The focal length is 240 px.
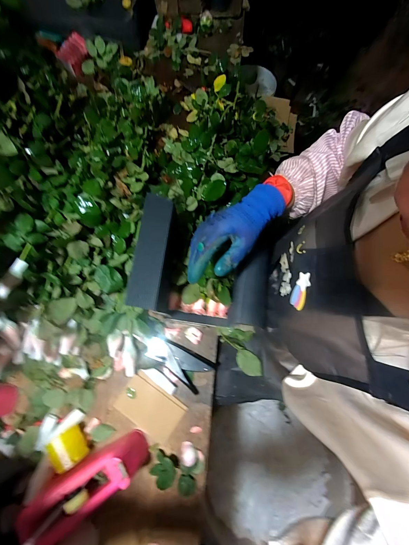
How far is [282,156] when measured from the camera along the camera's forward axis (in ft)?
3.31

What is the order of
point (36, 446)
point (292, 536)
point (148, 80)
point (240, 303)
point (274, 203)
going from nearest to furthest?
point (292, 536) → point (274, 203) → point (240, 303) → point (36, 446) → point (148, 80)

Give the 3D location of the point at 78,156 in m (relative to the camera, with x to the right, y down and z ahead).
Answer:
(-0.301, -0.277, 0.570)

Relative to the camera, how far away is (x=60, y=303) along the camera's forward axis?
1.670 feet

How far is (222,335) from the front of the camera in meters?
0.56

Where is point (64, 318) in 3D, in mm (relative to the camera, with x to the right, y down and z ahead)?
(-292, 96, 506)

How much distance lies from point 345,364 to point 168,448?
0.43 meters

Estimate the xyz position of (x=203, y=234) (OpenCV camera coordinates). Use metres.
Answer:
(-0.001, -0.058, 0.373)

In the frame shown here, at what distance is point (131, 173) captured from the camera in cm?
60.9

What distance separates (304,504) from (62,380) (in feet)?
3.23

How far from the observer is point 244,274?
1.457 ft

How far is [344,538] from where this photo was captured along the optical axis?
0.19 m

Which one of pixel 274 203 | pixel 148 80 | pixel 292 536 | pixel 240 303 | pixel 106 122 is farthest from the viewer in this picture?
pixel 148 80

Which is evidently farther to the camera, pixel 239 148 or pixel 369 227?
pixel 239 148

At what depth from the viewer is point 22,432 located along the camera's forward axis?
1.660 ft

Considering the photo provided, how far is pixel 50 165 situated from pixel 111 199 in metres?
0.14

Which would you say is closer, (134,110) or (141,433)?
(141,433)

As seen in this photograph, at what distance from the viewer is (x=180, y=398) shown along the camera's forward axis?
534mm

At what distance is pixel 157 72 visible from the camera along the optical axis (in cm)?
79.2

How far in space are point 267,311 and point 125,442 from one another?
37.8 cm

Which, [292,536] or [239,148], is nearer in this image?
[292,536]

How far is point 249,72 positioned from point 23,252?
149.3 cm

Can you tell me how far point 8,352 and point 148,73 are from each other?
895mm
